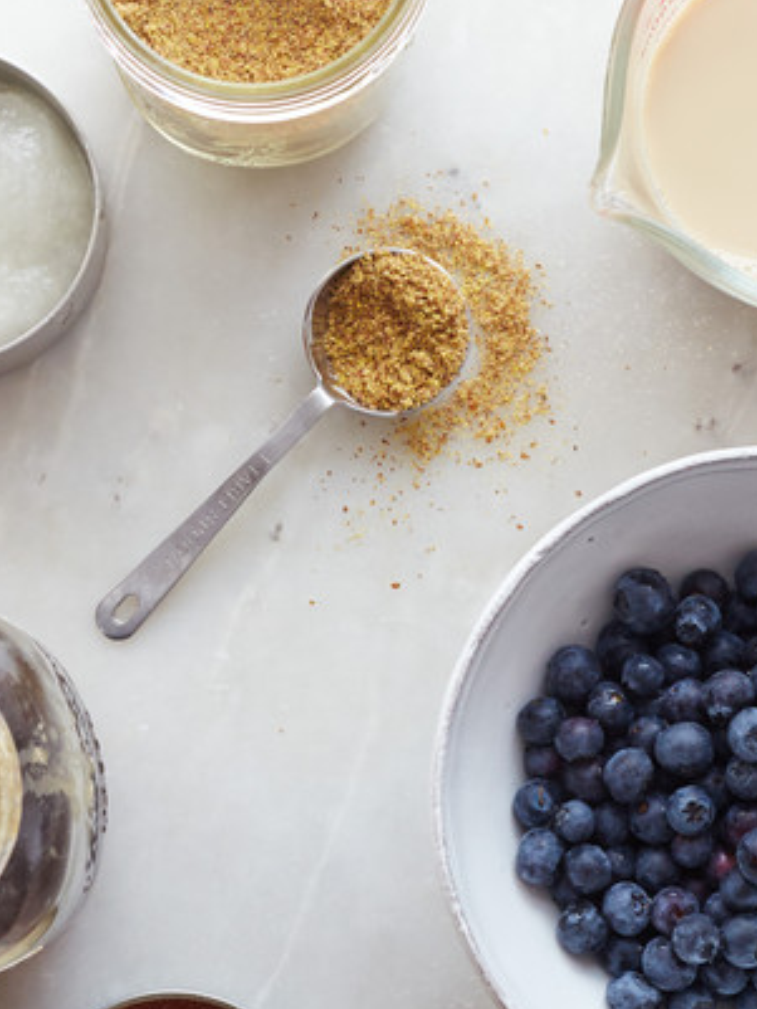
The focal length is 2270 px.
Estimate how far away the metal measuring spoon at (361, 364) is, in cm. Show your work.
Edges: (95, 611), (472, 322)
Physical size parallel to the image plane ≈ 12.3 cm
Size in pixels = sqrt((472 - 95)^2 + (611 - 322)^2) = 475 px
Distance = focal length * physical size / size in pixels = 2270 * 12.3 / 475 = 58.8 cm
